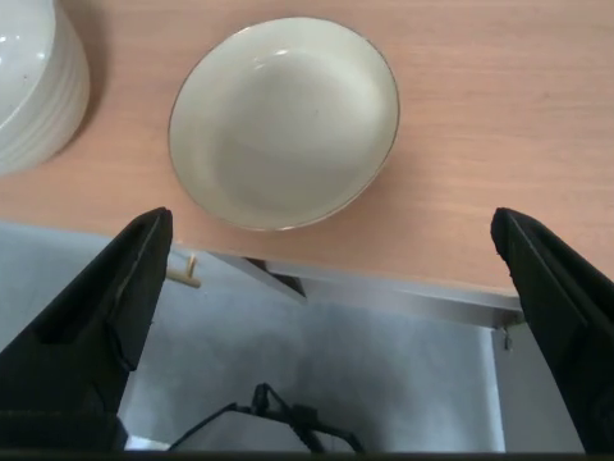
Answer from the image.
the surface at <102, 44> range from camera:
0.307 m
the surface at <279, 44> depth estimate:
0.269 m
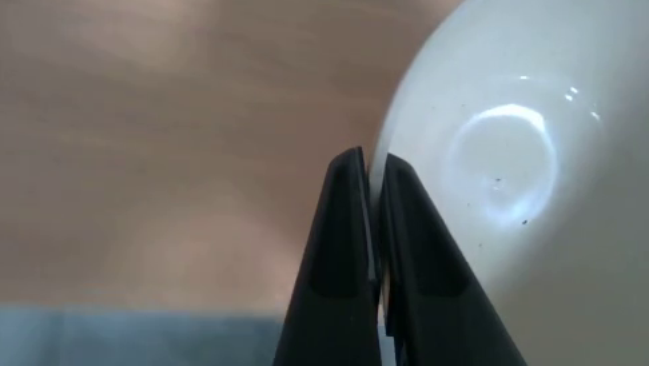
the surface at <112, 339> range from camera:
0.796 m
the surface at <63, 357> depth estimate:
0.771 m
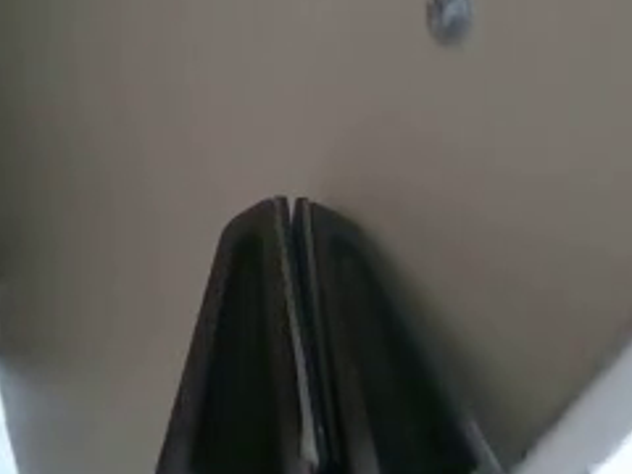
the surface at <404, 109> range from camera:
0.134 m
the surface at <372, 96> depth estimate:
0.143 m
